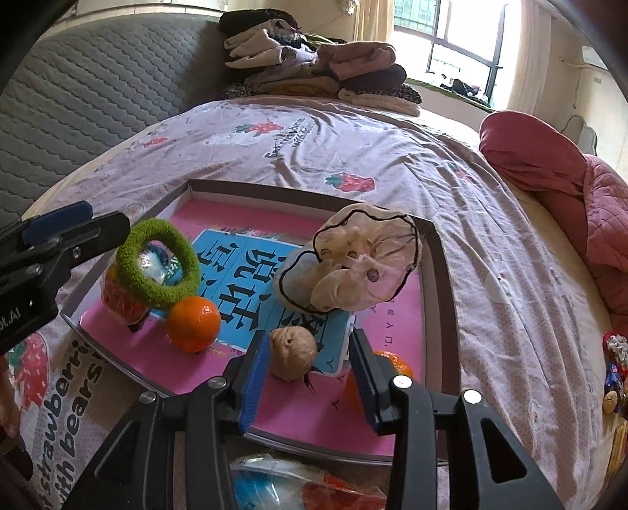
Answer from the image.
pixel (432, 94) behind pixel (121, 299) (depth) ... 163.4 centimeters
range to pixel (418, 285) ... 20.3 centimeters
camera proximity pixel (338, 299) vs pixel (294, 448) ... pixel (294, 448)
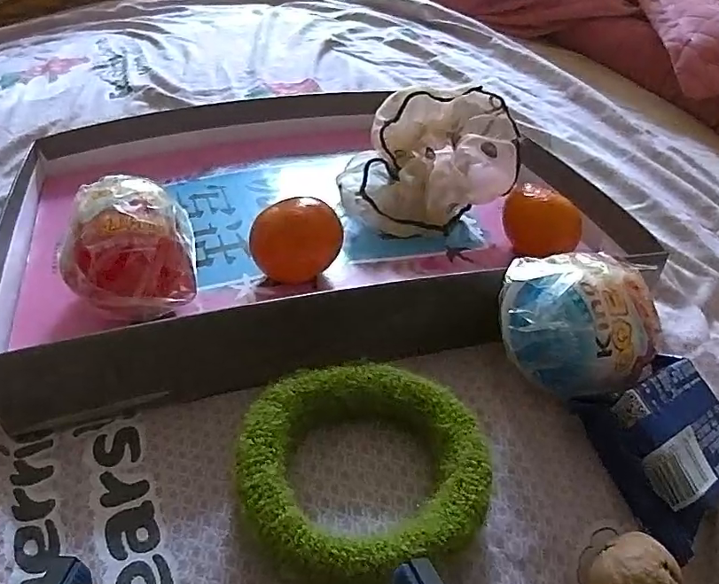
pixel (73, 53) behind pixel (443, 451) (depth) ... 40.5 centimeters
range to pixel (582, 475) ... 17.0 centimeters
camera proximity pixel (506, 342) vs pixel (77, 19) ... pixel (506, 342)
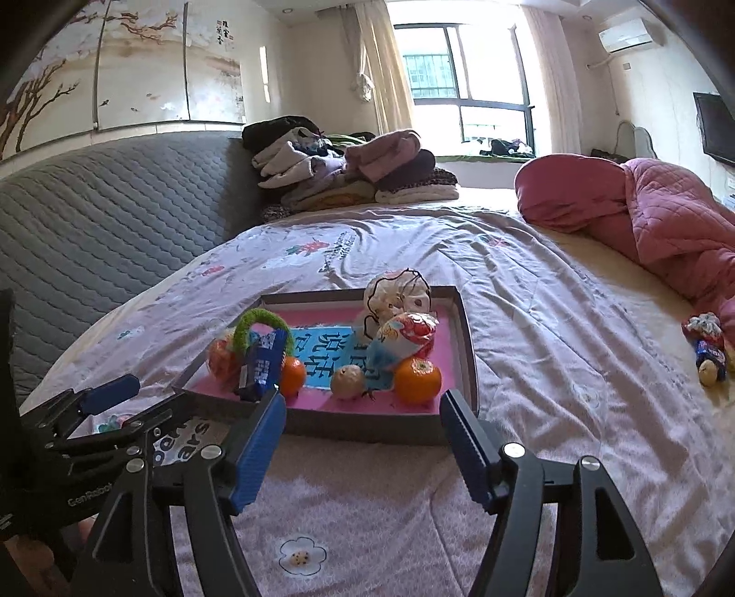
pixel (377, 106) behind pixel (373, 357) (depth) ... 180.0 centimeters
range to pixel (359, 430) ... 20.5 centimeters
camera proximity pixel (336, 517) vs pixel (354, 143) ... pixel (336, 517)
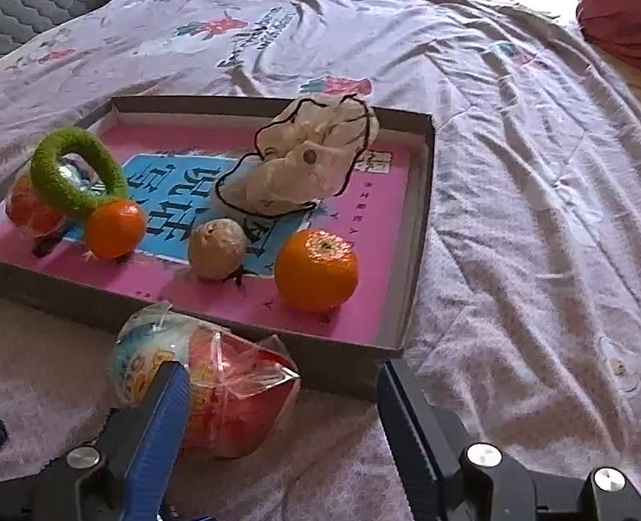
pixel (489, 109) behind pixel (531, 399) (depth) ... 21.3 centimeters
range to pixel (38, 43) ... 65.9 centimeters
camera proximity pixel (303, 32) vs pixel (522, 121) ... pixel (522, 121)
